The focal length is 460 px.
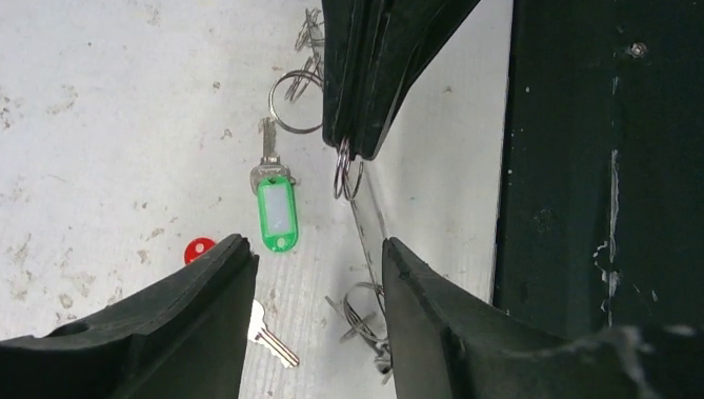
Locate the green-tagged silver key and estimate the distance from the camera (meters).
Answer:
(276, 211), 0.284 meters

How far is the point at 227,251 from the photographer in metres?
0.123

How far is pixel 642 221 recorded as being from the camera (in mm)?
278

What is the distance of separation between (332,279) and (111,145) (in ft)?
0.577

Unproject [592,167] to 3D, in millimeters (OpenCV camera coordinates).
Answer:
(148, -20, 287)

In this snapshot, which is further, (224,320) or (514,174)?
(514,174)

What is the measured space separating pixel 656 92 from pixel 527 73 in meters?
0.080

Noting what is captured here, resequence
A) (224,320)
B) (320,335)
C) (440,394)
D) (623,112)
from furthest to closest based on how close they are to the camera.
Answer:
(623,112), (320,335), (224,320), (440,394)

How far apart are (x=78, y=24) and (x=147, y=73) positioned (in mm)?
72

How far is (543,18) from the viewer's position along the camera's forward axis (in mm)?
312

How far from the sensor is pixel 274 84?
1.008 feet

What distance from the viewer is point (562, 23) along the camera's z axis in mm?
310

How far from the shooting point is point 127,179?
0.968 ft

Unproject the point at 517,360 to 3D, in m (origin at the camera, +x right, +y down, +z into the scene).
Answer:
(0.015, 0.015, 0.042)

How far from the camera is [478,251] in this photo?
0.278 meters

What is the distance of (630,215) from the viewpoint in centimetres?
27.9

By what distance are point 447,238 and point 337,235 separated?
0.067m

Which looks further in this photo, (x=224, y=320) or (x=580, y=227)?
(x=580, y=227)

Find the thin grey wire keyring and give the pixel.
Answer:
(339, 185)
